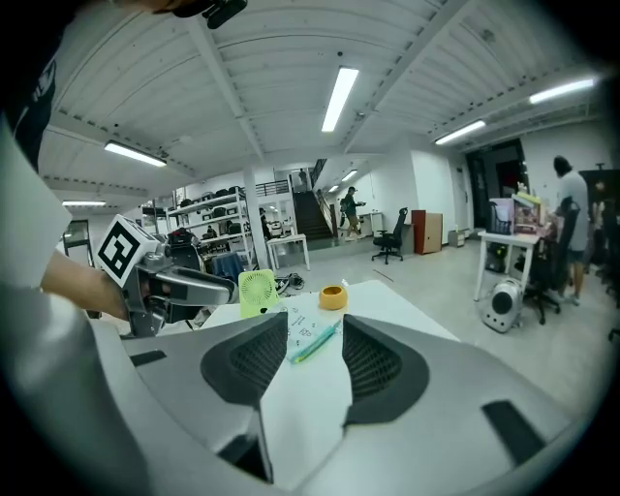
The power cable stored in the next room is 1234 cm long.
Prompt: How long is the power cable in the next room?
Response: 1234 cm

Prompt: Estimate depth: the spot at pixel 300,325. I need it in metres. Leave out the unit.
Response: 0.37

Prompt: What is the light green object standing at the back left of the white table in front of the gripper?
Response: A small fan.

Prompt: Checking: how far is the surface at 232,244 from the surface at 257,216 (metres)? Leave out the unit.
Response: 0.91

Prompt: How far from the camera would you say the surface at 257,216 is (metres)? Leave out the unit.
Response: 3.48

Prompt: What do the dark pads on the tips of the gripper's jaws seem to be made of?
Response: They look like they are made of black rubber or a similar flexible plastic.

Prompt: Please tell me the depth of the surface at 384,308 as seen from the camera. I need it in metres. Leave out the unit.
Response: 0.41

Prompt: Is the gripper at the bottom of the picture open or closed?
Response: It's open.

